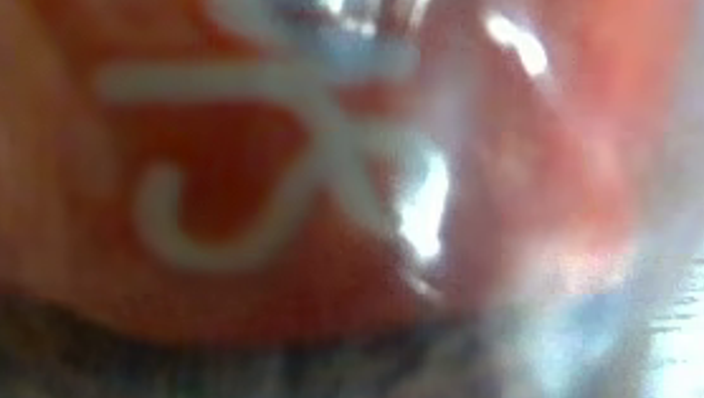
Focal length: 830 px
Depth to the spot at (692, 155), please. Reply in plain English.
4.3 in from the camera.

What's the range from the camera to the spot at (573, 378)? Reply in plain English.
Around 5.0 in.

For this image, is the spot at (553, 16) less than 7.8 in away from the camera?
Yes.

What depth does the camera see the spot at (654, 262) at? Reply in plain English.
Depth: 4.6 in.

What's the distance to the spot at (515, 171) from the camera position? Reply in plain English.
4.1 in.

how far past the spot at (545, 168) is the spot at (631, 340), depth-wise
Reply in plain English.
Around 0.8 in, I think.

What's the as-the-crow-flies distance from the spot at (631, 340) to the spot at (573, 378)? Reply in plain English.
About 0.4 in apart.

